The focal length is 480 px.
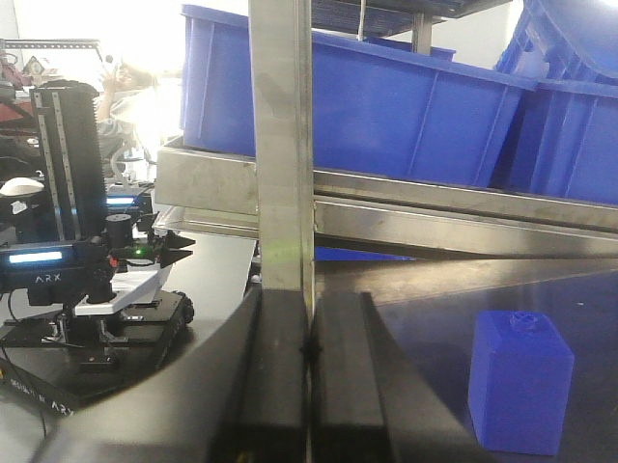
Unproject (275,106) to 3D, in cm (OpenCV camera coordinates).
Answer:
(-2.2, -10.7, 48.8)

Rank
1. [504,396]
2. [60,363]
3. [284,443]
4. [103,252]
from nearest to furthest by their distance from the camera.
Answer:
[284,443] < [504,396] < [103,252] < [60,363]

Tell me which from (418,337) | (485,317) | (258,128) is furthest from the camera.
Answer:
(258,128)

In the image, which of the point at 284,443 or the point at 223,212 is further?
the point at 223,212

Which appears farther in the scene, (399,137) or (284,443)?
(399,137)

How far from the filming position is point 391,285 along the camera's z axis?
484mm

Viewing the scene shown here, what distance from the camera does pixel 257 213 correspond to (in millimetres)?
560

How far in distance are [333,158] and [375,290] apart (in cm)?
21.8

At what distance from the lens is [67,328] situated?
1.296 meters

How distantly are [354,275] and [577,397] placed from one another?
23.4 cm

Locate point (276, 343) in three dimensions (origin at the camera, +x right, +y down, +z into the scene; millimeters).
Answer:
(-4, 25, 90)

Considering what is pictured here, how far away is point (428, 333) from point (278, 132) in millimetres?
246

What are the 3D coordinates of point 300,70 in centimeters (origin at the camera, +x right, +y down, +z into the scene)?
(0.4, -14.0, 47.7)

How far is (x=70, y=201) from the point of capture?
115.6 cm

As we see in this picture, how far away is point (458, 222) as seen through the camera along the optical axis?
0.546 meters

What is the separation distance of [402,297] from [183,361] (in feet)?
1.311

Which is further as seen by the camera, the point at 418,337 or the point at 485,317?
the point at 418,337

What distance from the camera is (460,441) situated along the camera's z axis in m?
0.065

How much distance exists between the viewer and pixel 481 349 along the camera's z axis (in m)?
0.281

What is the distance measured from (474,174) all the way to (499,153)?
1.83 inches

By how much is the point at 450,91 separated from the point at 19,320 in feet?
4.514

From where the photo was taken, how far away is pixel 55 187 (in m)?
1.140

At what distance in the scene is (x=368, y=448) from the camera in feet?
0.220
